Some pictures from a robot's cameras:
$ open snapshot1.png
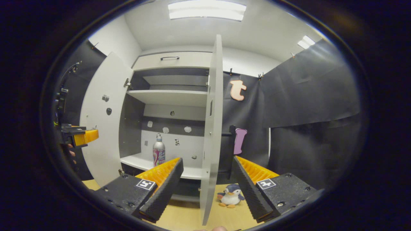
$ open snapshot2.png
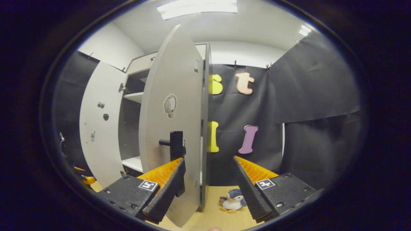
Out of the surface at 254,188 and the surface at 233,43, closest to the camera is the surface at 254,188.
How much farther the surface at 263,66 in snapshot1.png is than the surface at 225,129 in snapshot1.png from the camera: 53.0 centimetres.
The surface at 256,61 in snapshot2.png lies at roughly 97.8 centimetres from the camera.
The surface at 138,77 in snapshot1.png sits 50.5 centimetres from the camera.
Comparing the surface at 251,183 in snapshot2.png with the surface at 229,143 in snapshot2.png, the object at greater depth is the surface at 229,143 in snapshot2.png.
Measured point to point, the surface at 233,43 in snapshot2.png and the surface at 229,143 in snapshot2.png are 169.0 centimetres apart.
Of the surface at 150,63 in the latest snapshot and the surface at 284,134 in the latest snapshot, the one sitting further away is the surface at 284,134 in the latest snapshot.
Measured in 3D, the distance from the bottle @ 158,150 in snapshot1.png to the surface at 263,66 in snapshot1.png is 200.4 centimetres.
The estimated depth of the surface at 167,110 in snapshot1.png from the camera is 66.2 centimetres.
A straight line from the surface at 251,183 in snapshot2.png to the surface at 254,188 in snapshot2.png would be 0.9 centimetres long.
